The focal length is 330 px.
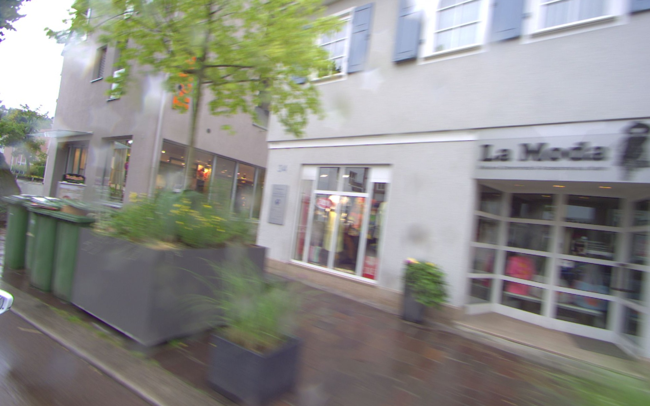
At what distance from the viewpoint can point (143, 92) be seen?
4259 mm

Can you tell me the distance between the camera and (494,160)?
4.92m

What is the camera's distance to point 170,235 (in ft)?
11.2

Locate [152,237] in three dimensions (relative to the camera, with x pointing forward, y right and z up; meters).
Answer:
(3.34, -1.74, -0.24)

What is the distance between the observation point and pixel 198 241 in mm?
3439

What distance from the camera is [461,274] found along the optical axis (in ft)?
17.0

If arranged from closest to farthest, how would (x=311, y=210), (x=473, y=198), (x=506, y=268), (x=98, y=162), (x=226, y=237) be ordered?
1. (x=226, y=237)
2. (x=473, y=198)
3. (x=506, y=268)
4. (x=311, y=210)
5. (x=98, y=162)

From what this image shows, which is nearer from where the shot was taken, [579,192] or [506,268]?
[579,192]

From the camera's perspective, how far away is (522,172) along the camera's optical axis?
189 inches

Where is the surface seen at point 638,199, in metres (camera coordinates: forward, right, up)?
(4.84, 4.53, 0.18)

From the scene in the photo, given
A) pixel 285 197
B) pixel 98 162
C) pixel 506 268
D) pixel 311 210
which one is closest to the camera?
pixel 506 268

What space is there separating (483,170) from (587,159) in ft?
4.14

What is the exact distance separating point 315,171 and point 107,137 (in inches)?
375

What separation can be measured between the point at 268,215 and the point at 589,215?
10.9 meters

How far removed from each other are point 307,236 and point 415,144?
11.0ft

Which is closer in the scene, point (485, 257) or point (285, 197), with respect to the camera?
point (485, 257)

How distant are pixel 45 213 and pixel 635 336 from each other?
29.6ft

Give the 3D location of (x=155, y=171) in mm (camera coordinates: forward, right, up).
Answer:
(10894, -5571, 1290)

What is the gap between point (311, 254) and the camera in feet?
25.5

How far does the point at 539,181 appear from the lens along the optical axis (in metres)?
4.68

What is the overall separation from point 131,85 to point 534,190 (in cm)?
632

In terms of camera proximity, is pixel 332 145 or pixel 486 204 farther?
pixel 486 204

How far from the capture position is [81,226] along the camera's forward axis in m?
3.86
